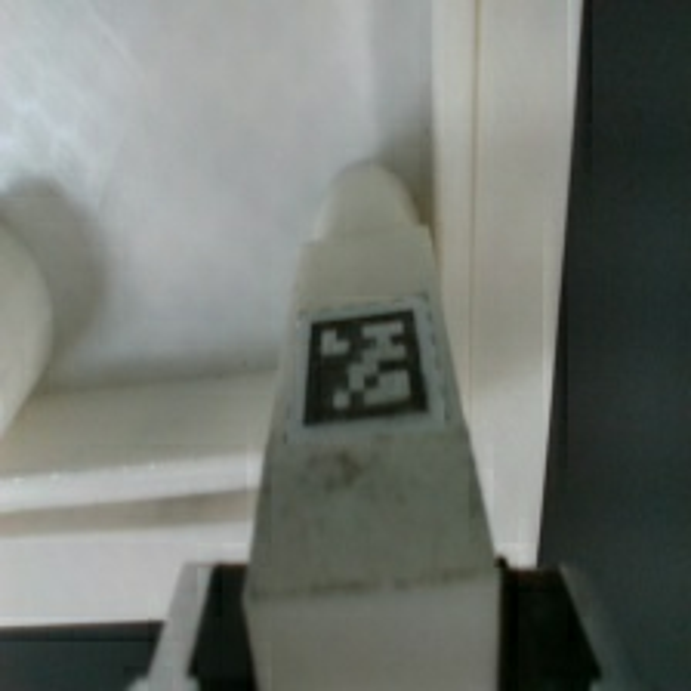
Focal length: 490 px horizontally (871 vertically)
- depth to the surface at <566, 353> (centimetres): 15
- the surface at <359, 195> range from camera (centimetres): 13
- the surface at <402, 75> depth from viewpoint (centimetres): 13
